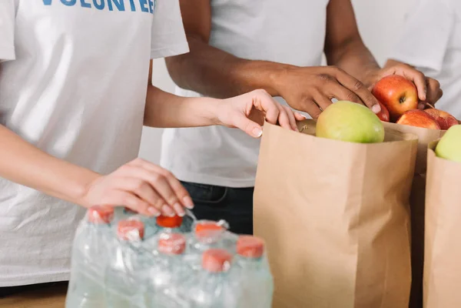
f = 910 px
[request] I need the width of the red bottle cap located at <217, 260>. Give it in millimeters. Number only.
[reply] 30
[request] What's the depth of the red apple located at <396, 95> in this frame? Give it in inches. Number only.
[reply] 56.2
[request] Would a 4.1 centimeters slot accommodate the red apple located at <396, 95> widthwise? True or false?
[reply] False.
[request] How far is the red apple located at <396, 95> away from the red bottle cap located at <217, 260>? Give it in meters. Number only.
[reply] 0.593
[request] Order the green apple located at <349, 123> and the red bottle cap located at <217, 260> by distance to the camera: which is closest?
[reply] red bottle cap
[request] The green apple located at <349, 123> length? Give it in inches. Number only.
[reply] 3.2
